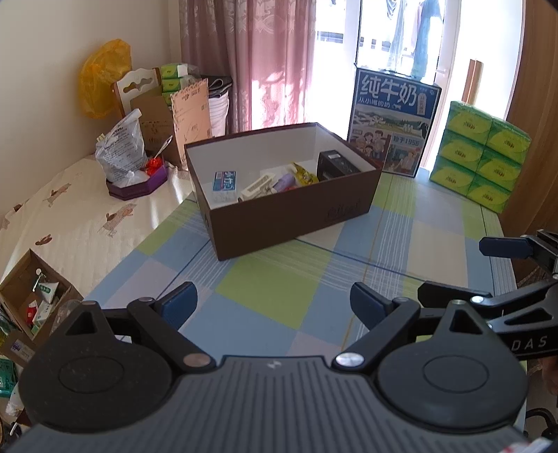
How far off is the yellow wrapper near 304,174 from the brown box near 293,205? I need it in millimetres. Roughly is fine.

191

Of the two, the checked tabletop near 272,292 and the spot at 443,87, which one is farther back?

spot at 443,87

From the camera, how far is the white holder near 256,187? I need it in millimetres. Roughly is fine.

568

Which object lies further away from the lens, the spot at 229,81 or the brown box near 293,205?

spot at 229,81

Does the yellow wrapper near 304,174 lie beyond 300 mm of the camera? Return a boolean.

True

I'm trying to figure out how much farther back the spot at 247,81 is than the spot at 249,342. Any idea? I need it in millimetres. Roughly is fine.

1201

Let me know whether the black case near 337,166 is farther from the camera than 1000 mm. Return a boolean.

False

